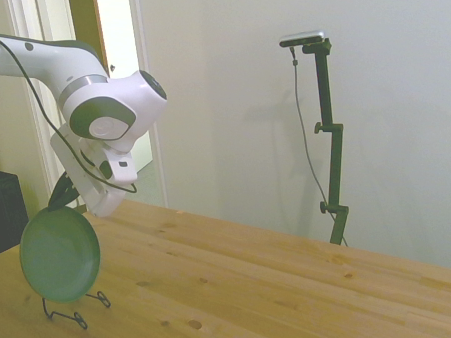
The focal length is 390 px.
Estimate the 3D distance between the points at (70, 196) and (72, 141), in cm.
10.8
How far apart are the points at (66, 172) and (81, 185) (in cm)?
5.5
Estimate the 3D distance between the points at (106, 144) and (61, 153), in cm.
13.5
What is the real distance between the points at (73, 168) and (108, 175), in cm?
10.5
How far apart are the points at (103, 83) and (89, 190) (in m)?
0.220
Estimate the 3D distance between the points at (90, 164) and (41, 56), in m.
0.209
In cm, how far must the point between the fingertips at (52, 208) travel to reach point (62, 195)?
5.3
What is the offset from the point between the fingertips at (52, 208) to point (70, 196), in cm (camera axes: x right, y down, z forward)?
4.7, -2.9, -3.9
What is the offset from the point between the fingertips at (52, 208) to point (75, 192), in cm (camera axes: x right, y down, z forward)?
6.0, -3.8, -5.0
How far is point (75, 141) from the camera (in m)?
0.752
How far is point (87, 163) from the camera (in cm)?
72.0
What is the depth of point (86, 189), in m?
0.732
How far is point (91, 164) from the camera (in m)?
0.719
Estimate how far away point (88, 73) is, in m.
0.610
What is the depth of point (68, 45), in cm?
64.2
